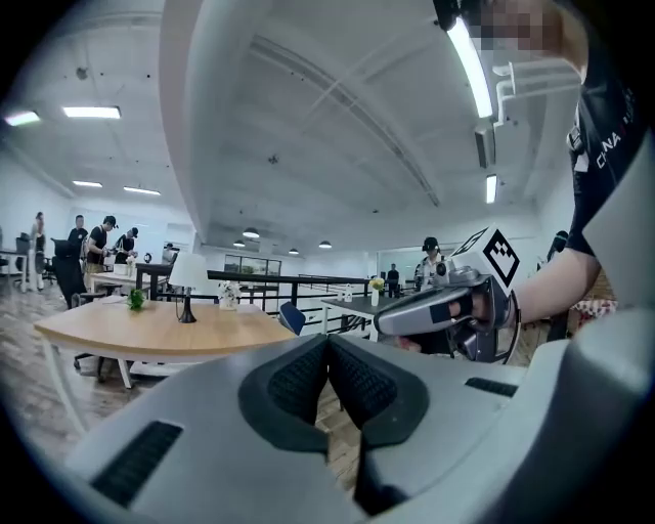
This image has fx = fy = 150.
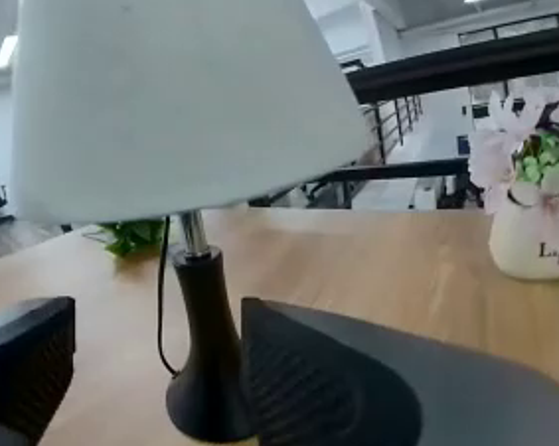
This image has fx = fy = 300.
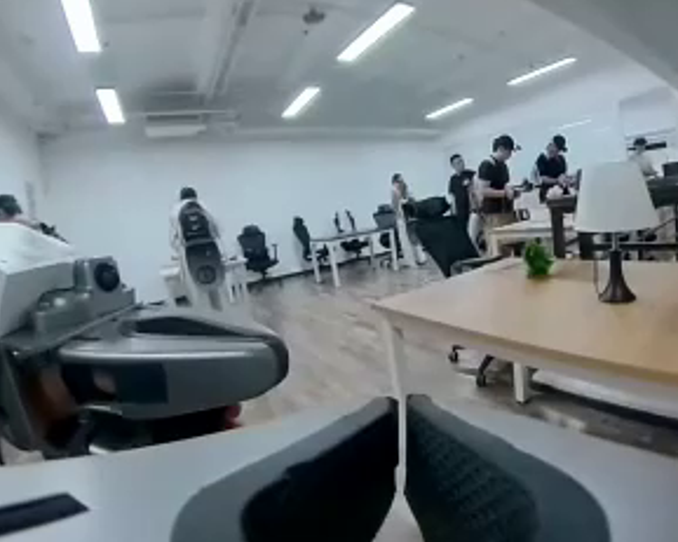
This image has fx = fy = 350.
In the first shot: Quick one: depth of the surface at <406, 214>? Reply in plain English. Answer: Looks like 5.46 m.
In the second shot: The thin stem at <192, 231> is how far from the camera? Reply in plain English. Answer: Depth: 0.20 m.
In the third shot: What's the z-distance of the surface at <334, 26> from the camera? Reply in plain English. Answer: Looks like 4.23 m.
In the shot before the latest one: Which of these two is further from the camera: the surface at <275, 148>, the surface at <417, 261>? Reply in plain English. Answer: The surface at <417, 261>.
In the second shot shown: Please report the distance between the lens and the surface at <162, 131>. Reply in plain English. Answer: Maybe 0.09 m.
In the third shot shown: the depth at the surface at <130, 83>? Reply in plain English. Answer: That's 4.88 m.
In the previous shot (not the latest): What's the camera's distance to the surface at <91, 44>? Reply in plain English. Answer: Somewhere near 0.08 m.
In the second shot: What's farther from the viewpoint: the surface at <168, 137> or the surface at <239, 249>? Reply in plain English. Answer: The surface at <239, 249> is further.
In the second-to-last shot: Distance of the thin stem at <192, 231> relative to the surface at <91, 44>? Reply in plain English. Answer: ~0.14 m
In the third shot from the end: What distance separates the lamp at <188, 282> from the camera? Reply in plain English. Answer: 0.63 m from the camera.
